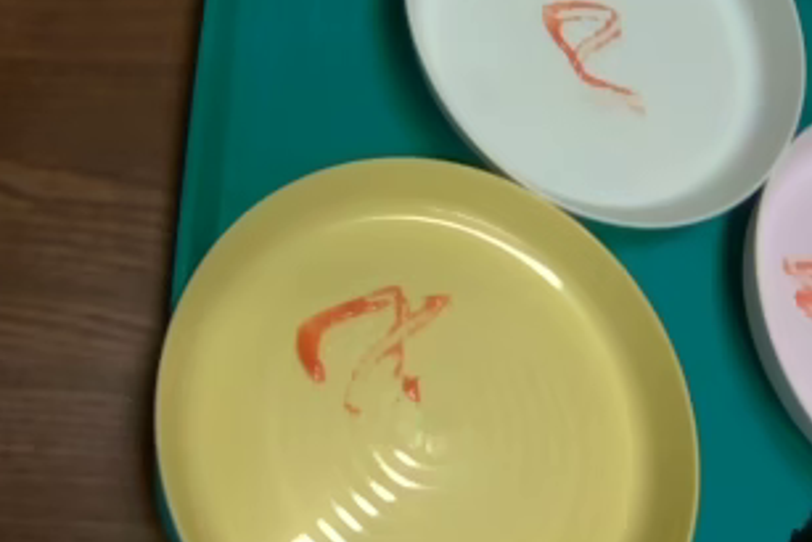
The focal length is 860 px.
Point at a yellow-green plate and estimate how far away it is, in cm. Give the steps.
Pixel: (429, 429)
Opposite edges: (157, 438), (694, 438)
Size in the image = 694 − 157 = 537 px
True size ≈ 18.2 cm
Distance = focal length × true size ÷ size in the image = 860 × 18.2 ÷ 537 = 29.1 cm
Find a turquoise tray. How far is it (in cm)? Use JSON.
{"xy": [310, 99], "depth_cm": 33.6}
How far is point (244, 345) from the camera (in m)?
0.283
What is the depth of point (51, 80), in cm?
31.2
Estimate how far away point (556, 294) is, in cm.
32.2
